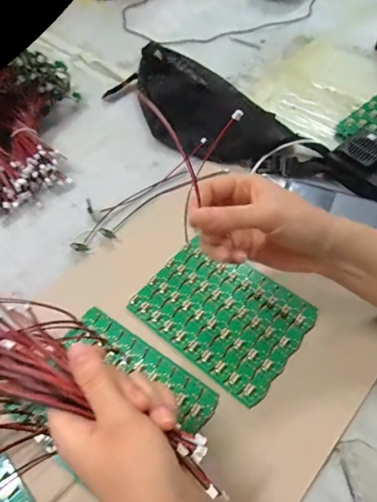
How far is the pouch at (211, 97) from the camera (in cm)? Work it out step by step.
Edges: (142, 49), (277, 147)
True size ≈ 25.6 cm
Apparent size = √((277 − 142)² + (147 − 49)²) = 167 px
Focal length ≈ 370 px
Distance from the camera = focal length × true size / apparent size = 370 × 25.6 / 167 = 56.7 cm
